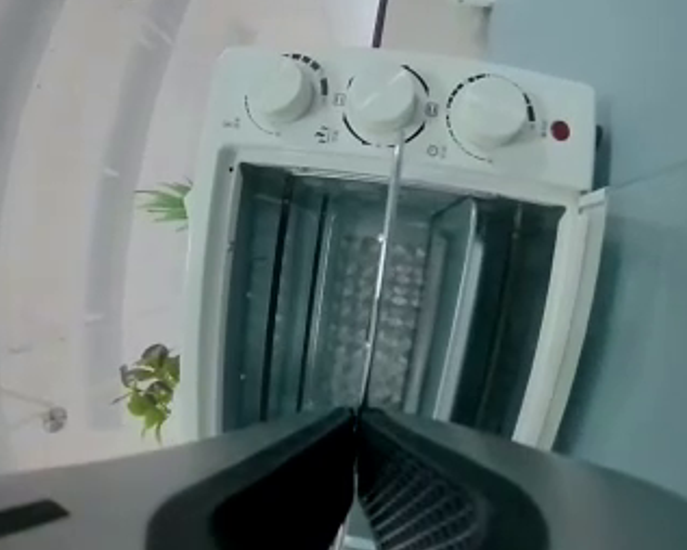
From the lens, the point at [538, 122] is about 6 inches away.
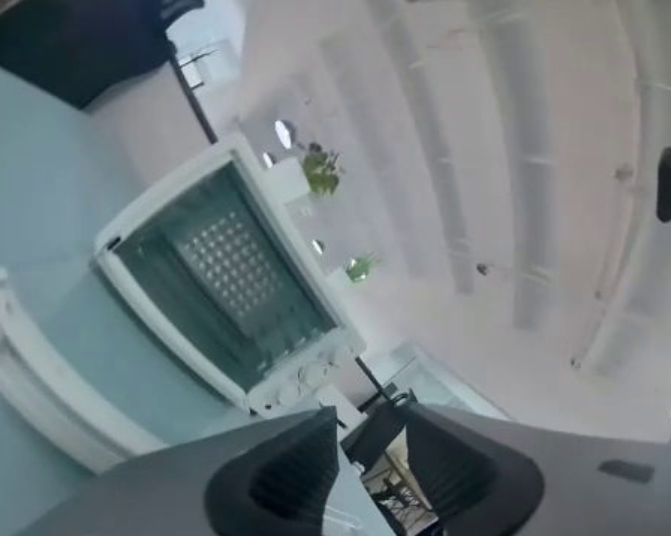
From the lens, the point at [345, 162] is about 177 inches away.
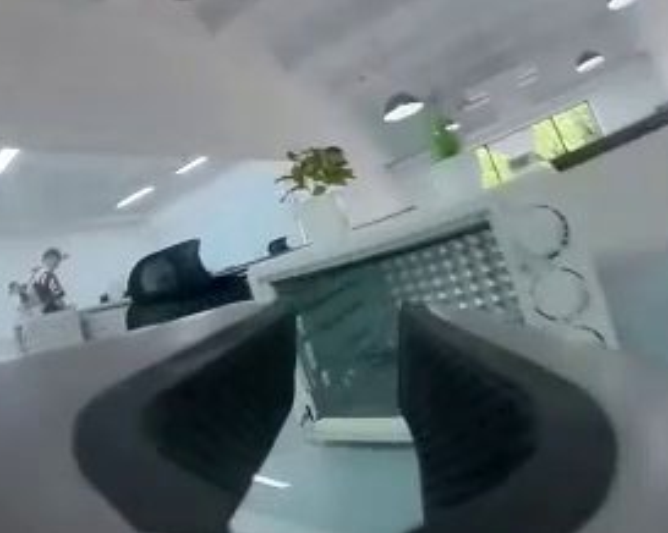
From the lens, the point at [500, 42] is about 167 inches away.
